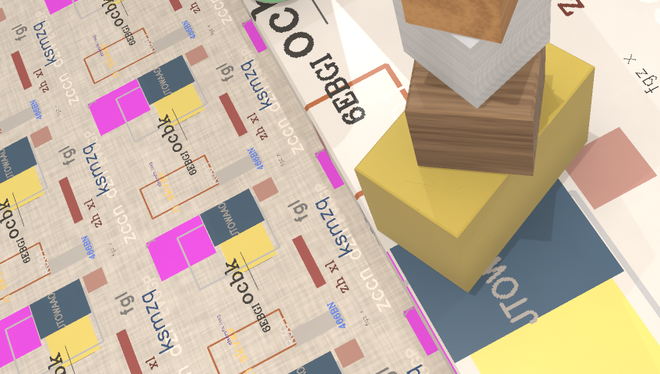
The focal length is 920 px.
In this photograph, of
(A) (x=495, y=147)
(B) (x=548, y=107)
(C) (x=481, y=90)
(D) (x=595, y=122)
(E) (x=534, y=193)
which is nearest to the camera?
(C) (x=481, y=90)

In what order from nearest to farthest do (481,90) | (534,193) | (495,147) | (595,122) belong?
(481,90), (495,147), (534,193), (595,122)

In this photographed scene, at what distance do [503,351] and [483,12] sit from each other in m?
0.195

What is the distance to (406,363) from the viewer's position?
1.093 meters

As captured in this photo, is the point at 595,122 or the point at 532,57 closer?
the point at 532,57

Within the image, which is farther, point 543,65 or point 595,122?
point 595,122

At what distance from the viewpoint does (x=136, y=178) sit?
128.2 cm

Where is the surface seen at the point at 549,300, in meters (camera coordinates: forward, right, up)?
(0.455, 0.108, -0.056)

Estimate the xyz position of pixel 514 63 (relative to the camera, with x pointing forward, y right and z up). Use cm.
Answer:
(36.5, 7.3, 4.9)

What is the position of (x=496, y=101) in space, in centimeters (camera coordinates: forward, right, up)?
(36.7, 6.6, 3.4)

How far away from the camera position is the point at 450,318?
0.461 m

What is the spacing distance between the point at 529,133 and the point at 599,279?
119mm

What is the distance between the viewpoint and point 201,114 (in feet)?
4.288

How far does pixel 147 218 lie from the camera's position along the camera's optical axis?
125.0 centimetres

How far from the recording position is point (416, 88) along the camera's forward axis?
37.7 centimetres

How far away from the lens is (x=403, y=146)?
1.395ft

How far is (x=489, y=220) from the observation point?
0.424 m

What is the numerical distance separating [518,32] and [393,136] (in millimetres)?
96

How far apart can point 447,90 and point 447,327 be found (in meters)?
0.139

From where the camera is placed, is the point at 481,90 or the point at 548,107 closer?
the point at 481,90

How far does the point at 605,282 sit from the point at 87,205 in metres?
0.950

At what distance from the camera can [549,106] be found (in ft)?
1.376

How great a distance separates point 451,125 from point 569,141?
10.7cm
